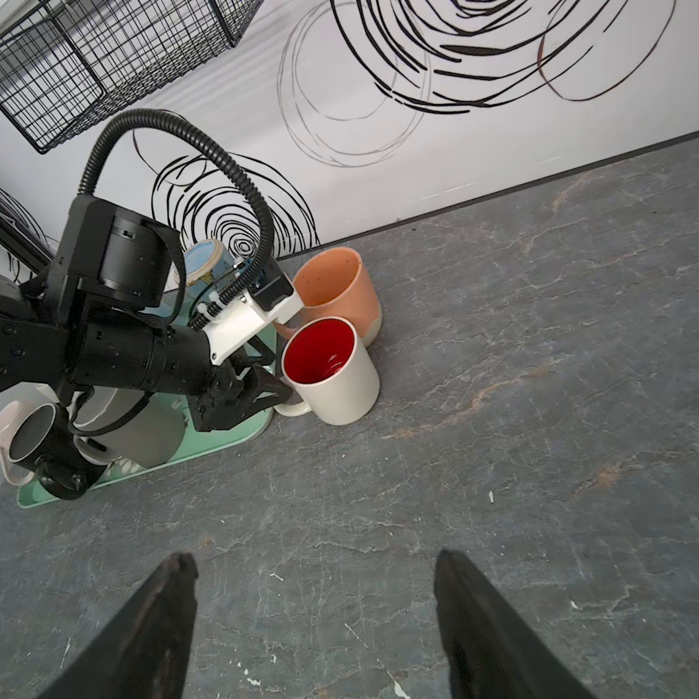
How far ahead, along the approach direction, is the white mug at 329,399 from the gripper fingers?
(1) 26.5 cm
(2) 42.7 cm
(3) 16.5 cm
1
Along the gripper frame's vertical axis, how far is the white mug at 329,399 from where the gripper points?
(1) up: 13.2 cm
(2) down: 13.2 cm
2
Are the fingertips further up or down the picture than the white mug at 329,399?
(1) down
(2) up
1
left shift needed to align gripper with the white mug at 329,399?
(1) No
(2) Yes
1
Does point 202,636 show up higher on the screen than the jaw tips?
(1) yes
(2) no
2
